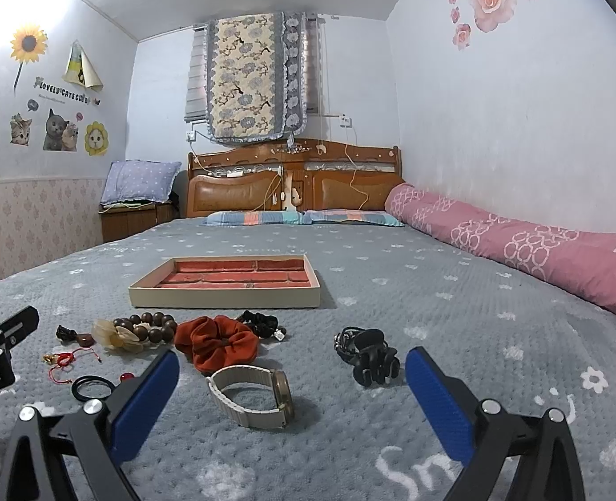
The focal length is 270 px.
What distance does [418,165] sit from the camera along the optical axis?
1878 millimetres

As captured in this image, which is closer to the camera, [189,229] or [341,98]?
[189,229]

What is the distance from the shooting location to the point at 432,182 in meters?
1.672

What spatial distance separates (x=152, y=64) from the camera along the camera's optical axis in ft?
6.420

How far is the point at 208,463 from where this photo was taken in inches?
5.30

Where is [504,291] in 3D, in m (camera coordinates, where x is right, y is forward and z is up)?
(0.429, 0.481, -0.079)

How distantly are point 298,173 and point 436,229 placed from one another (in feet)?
4.079

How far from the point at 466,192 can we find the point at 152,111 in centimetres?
263.0

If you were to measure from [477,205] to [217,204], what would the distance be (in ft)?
5.847

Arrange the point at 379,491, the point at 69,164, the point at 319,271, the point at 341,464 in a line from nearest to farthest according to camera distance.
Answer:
1. the point at 379,491
2. the point at 341,464
3. the point at 319,271
4. the point at 69,164

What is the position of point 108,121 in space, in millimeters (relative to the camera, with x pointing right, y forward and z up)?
(-1732, 1760, 1189)

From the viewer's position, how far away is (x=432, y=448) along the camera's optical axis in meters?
0.149

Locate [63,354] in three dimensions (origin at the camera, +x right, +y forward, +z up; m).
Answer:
(-0.305, 0.221, -0.125)

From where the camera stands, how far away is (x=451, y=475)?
0.394ft

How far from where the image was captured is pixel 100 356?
24.4cm

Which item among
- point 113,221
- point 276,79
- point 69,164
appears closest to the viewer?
point 69,164

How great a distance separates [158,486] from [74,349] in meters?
0.253

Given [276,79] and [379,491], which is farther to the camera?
[276,79]

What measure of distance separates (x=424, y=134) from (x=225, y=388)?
1991 millimetres

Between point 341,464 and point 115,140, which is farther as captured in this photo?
point 115,140

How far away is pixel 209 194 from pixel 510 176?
201.3 cm

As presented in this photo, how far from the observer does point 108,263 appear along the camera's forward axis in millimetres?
669

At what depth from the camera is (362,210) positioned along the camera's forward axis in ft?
6.783
